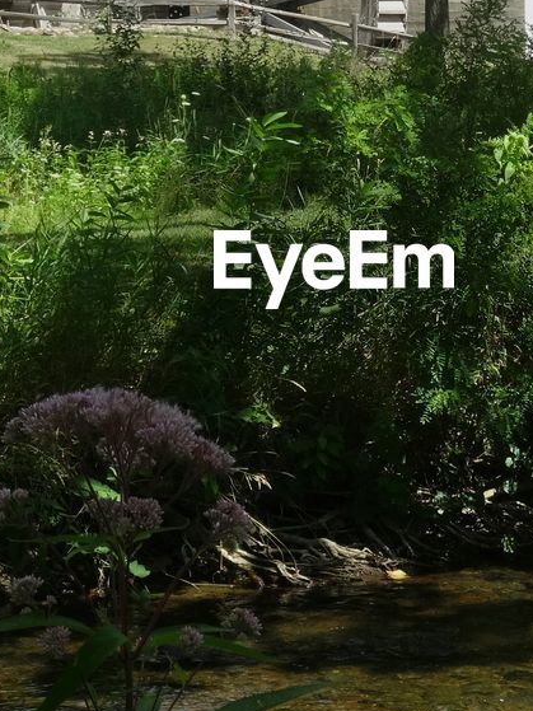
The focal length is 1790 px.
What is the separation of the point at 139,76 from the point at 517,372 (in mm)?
8703

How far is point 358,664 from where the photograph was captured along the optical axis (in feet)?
22.7

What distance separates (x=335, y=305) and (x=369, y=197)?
0.55 metres

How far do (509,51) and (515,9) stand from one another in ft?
74.0

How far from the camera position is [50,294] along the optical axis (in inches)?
331

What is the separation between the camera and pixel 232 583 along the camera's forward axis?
27.0 feet

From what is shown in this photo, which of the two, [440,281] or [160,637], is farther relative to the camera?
[440,281]

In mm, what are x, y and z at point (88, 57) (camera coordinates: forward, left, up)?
(23575, 2351, 3928)

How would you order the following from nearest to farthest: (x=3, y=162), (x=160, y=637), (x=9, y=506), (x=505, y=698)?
(x=160, y=637)
(x=9, y=506)
(x=505, y=698)
(x=3, y=162)

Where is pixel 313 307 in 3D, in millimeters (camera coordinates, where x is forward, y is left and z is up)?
(8474, -223, 229)

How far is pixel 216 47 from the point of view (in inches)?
1063

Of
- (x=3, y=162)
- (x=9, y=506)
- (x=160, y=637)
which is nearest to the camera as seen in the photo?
(x=160, y=637)

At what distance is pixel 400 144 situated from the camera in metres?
8.90

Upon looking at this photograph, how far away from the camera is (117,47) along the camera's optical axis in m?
16.5

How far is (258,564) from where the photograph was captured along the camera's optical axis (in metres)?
8.25

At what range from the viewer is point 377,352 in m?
8.51

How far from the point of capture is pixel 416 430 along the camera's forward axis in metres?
8.56

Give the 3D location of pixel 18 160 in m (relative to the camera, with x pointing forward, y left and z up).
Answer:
(12.79, 1.77, 1.39)

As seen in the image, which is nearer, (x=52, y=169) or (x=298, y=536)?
(x=298, y=536)

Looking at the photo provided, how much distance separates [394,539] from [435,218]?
1564 mm

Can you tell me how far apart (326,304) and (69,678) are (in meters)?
6.65

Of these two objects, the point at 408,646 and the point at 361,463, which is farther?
the point at 361,463

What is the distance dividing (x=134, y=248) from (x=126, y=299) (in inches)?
17.8
